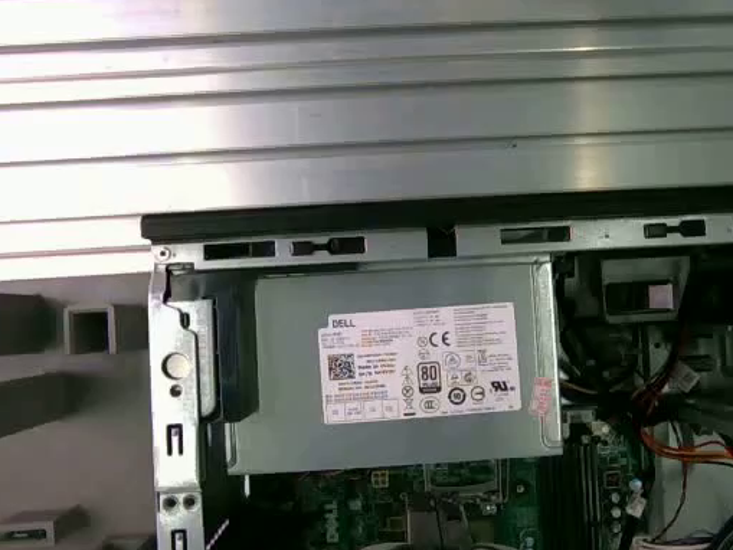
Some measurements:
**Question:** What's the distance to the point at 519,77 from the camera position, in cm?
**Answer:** 39cm

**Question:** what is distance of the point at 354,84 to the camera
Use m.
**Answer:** 0.39m

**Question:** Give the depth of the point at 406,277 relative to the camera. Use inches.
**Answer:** 9in

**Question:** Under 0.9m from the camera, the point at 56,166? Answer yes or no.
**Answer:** yes

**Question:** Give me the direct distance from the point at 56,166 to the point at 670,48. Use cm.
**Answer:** 43cm

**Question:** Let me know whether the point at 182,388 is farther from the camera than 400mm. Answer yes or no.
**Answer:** no

